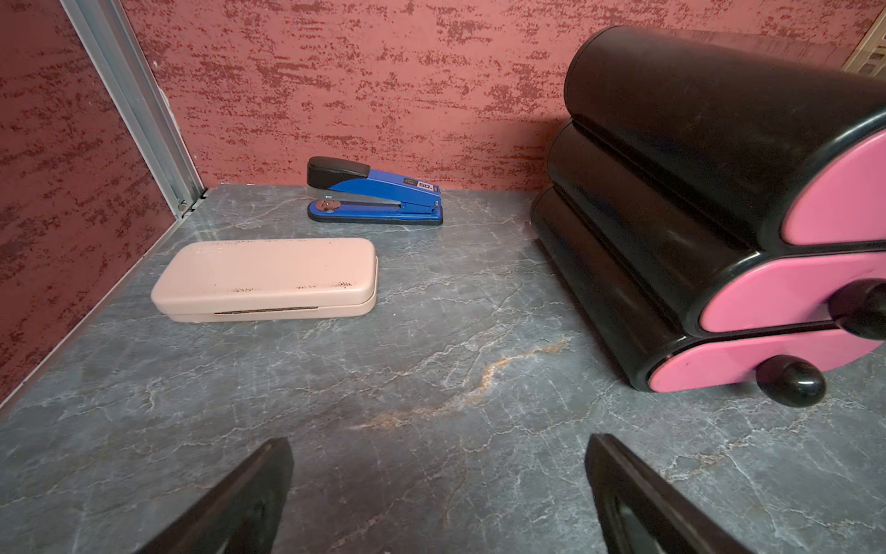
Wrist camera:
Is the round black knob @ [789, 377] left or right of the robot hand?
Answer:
right
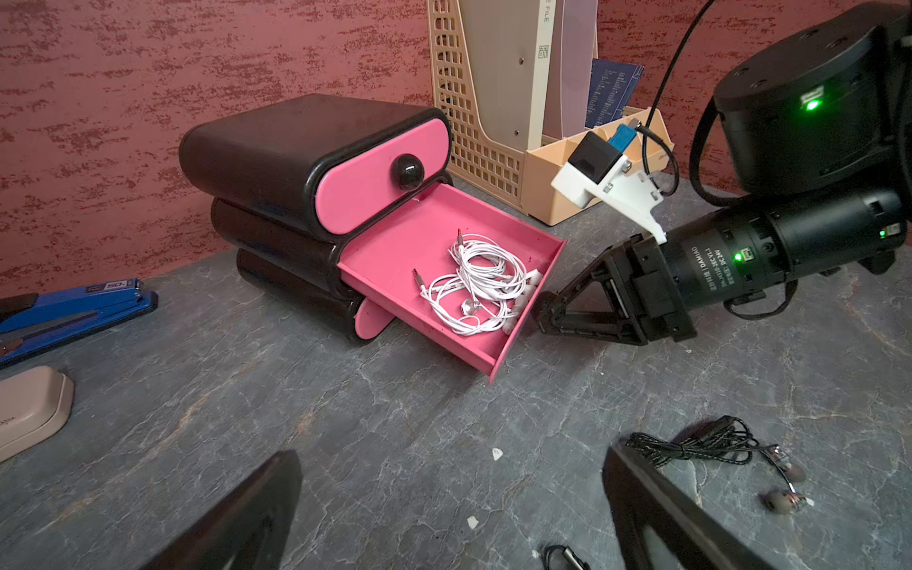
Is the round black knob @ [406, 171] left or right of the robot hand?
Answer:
left
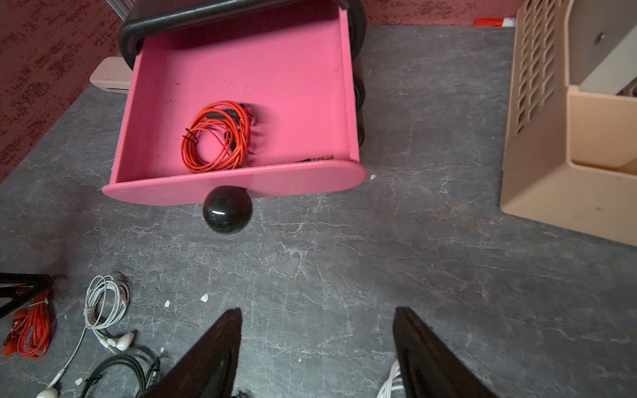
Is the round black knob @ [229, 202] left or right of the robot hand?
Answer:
left
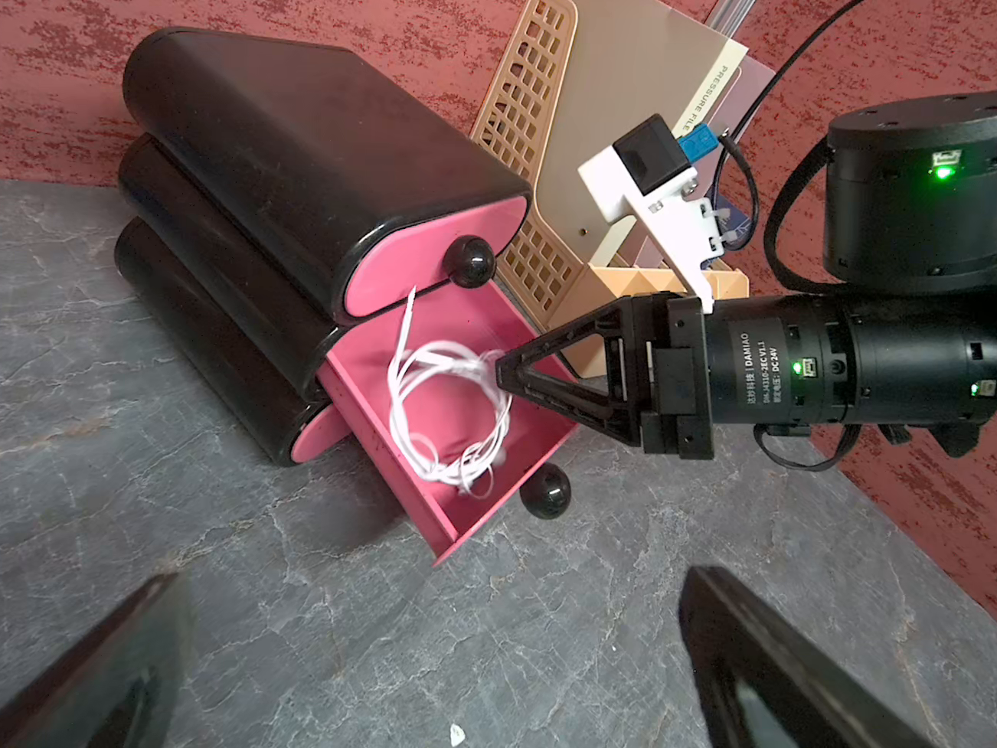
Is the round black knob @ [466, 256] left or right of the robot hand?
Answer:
right
